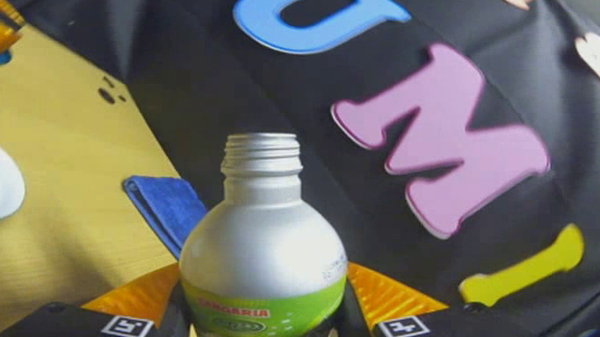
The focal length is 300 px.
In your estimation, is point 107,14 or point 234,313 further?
point 107,14

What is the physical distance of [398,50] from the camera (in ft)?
1.558

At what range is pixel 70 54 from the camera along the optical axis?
1.271 feet

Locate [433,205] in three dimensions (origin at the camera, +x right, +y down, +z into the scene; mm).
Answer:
(229, 73, 450)

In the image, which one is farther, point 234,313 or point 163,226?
point 163,226

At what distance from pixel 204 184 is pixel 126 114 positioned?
0.232 meters

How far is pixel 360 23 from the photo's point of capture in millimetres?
477

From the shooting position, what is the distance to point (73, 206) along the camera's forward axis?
0.228 m

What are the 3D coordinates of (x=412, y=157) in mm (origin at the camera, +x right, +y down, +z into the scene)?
(192, -19, 462)

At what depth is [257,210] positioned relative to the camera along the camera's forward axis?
0.306 ft

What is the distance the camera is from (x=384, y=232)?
1.544 feet

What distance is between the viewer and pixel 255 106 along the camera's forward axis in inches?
20.69

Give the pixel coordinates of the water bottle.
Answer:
[264,275]

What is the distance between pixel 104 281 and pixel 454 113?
56.4cm

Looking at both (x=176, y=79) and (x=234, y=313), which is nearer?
(x=234, y=313)

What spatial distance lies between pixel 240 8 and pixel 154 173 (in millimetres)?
404

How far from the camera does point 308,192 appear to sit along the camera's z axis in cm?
50.2

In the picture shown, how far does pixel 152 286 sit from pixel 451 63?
1.872ft
